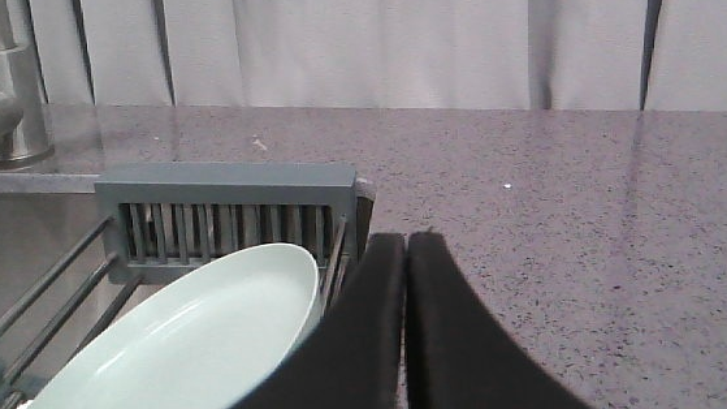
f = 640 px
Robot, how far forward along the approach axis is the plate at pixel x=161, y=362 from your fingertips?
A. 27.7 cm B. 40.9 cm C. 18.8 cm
C. 18.8 cm
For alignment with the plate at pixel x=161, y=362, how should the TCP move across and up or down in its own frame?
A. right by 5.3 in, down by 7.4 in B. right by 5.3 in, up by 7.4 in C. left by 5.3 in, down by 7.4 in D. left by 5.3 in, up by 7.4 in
C. left by 5.3 in, down by 7.4 in
